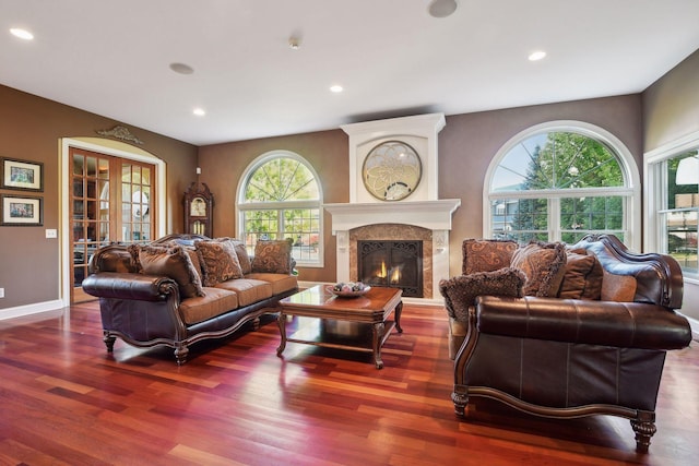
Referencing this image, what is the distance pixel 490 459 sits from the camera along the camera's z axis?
1.47 metres

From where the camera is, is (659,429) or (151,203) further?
(151,203)

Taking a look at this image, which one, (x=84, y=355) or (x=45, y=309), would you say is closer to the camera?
(x=84, y=355)

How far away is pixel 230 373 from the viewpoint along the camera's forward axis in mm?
2359

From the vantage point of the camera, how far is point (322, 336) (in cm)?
278

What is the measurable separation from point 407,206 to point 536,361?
3138 millimetres

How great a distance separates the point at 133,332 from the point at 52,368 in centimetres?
55

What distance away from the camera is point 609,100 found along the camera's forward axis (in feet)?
13.7

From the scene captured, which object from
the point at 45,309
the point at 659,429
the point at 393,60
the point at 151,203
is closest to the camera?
the point at 659,429

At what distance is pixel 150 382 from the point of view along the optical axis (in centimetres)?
223

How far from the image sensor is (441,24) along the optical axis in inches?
105

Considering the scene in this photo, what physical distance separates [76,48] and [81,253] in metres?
2.90

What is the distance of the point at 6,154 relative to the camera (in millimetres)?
3785

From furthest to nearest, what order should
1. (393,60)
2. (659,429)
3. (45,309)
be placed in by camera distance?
(45,309) → (393,60) → (659,429)

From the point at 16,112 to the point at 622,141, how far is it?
24.6 ft

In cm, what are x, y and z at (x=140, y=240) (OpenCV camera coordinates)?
(-350, 13, 539)

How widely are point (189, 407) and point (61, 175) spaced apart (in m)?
4.16

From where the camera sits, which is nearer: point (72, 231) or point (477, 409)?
point (477, 409)

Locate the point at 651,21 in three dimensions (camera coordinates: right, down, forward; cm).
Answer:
(247, -173, 264)

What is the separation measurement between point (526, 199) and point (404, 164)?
179 cm

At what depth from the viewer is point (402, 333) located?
10.7 feet

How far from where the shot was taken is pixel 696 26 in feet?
8.94

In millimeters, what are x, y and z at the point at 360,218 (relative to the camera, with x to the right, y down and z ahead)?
(174, -216, 4898)
